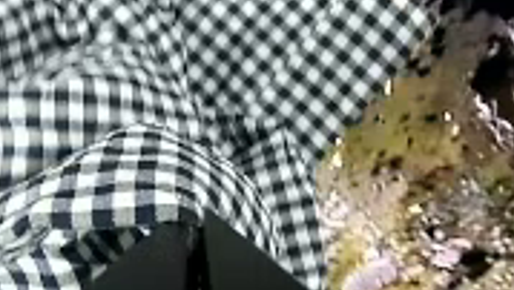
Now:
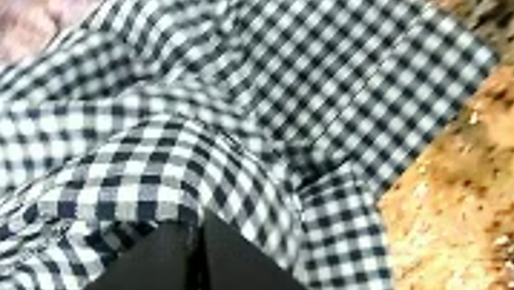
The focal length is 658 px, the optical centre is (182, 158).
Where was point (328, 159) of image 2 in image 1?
[261, 127]
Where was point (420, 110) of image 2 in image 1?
[354, 75]
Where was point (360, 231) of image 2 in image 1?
[292, 203]
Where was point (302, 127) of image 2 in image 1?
[235, 93]
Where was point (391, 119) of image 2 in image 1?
[325, 84]
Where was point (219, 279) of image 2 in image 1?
on the gripper
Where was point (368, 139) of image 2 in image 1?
[302, 105]
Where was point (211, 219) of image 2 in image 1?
moved
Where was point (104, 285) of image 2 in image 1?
on the gripper
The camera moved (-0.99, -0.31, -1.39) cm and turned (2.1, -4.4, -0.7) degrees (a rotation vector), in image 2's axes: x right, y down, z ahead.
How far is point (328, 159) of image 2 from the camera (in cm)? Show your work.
Same point in image 1: (261, 127)
Lens distortion: small
With the camera's turn undone = (261, 127) rotated by (-2.1, 4.4, 0.7) degrees = (313, 152)
Disparity in x = 313 - 328 = -15 px
Pixels from centre = 313 - 182 = 131 px
Depth = (focal length * move right - pixels from centre * move ahead) / disparity = (658 * (-0.99) - 131 * (-1.39)) / (-15) = (-651.42 - (-182.09)) / (-15) = -469.33 / (-15) = 31.3 cm
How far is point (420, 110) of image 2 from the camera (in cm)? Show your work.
Same point in image 1: (354, 75)
Lens distortion: small
With the camera's turn undone = (354, 75) rotated by (-2.1, 4.4, 0.7) degrees = (409, 100)
Disparity in x = 409 - 420 = -11 px
Pixels from centre = 409 - 182 = 227 px
Depth = (focal length * move right - pixels from centre * move ahead) / disparity = (658 * (-0.99) - 227 * (-1.39)) / (-11) = (-651.42 - (-315.53)) / (-11) = -335.89 / (-11) = 30.5 cm
